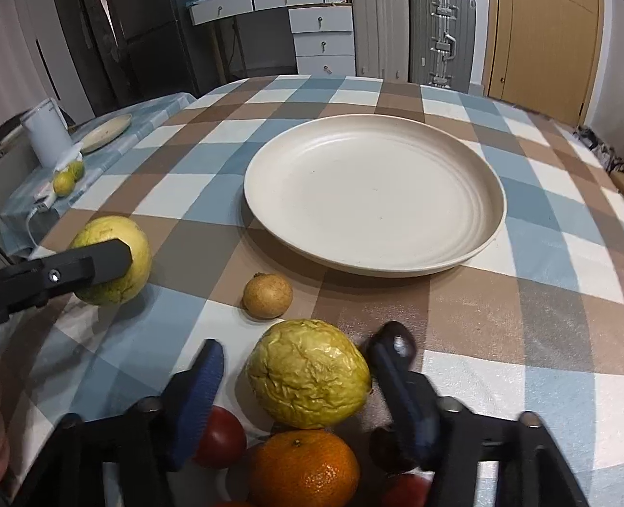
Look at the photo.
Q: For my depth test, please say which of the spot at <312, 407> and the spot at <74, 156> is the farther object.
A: The spot at <74, 156>.
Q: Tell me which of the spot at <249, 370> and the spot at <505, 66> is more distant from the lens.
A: The spot at <505, 66>.
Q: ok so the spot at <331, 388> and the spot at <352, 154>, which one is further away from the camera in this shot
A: The spot at <352, 154>.
